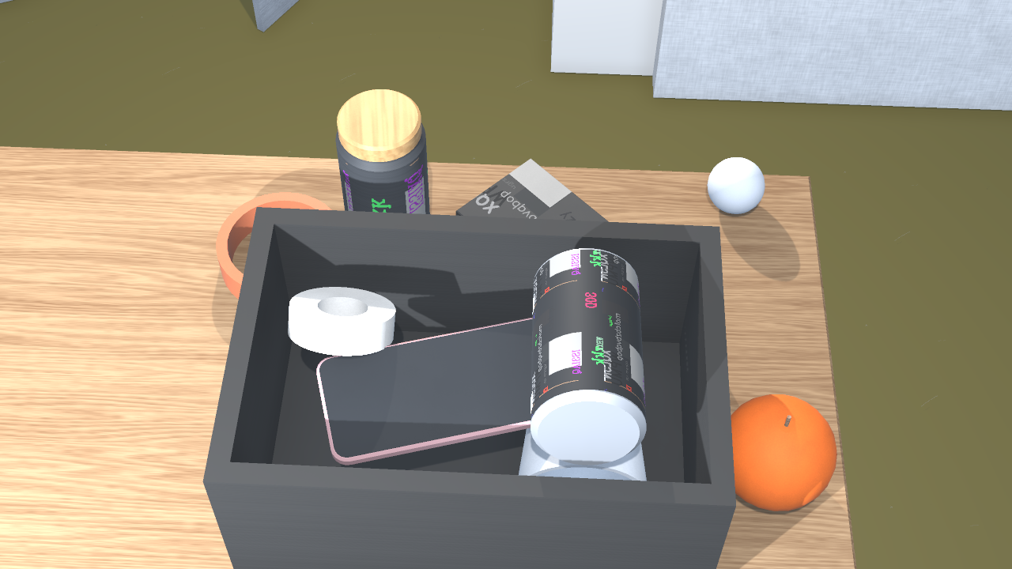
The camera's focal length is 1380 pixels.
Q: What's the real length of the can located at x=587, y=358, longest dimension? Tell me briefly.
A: I'd say 13.2 centimeters.
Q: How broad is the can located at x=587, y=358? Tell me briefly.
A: That'd be about 6.4 centimeters.
